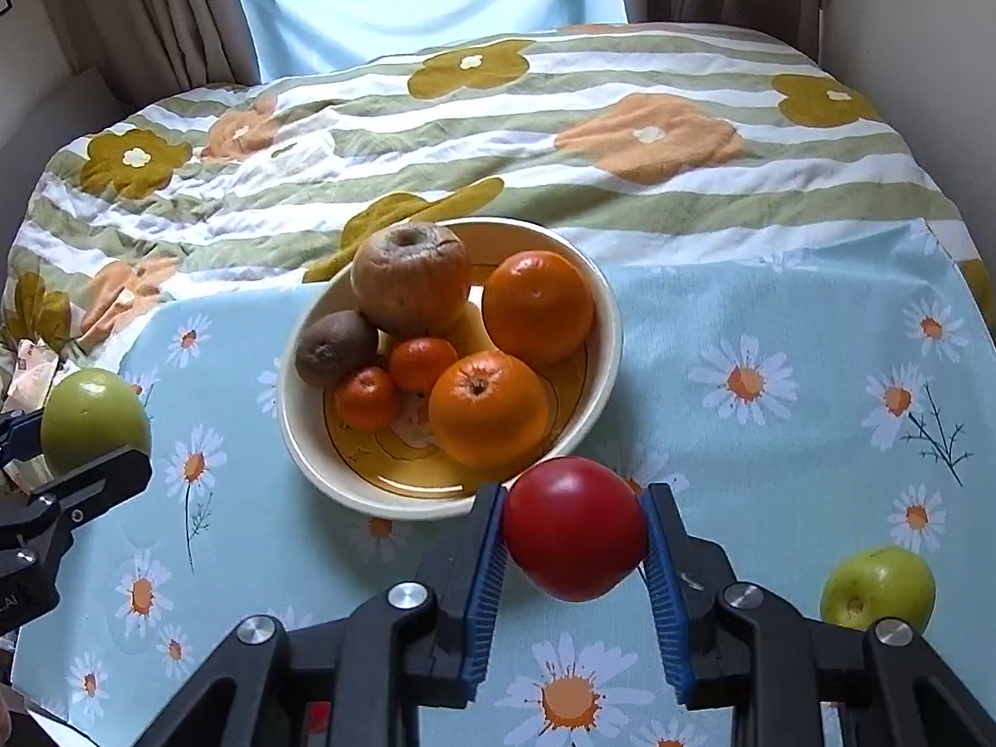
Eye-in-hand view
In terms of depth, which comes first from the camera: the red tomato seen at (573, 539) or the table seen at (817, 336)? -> the red tomato
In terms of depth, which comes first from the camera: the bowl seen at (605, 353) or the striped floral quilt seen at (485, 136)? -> the bowl
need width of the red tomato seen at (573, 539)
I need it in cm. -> approximately 2.9 cm
